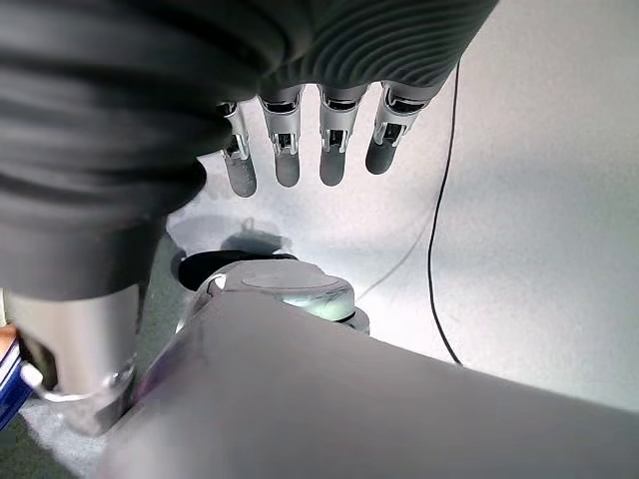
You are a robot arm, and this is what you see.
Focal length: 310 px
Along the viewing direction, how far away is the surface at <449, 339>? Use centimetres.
~60.6 cm.
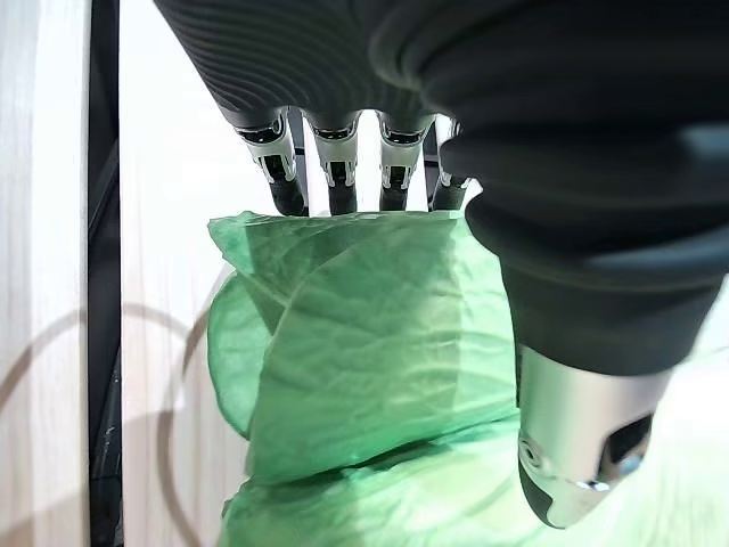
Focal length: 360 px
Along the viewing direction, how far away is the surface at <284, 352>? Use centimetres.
~11.4 cm.
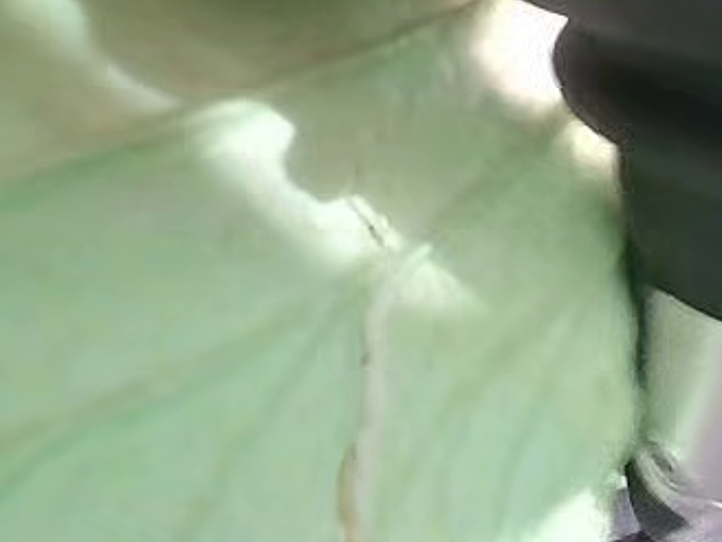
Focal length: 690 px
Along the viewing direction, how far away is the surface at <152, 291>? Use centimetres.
~6.3 cm.
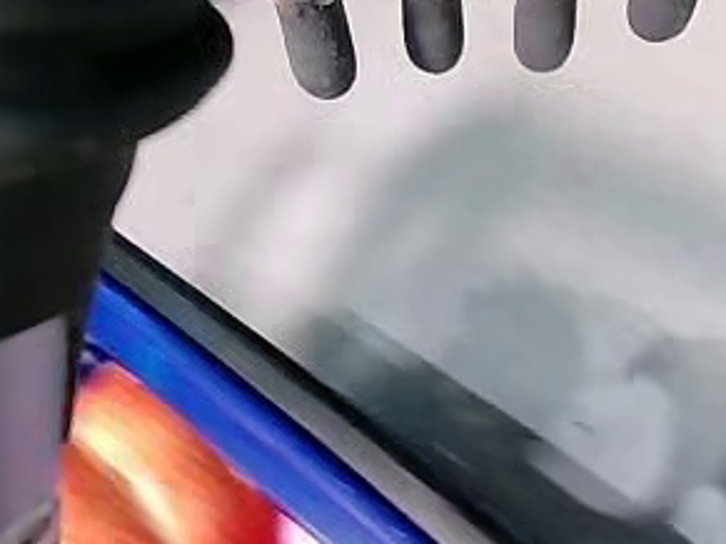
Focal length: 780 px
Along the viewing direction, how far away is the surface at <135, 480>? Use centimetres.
~38.3 cm.
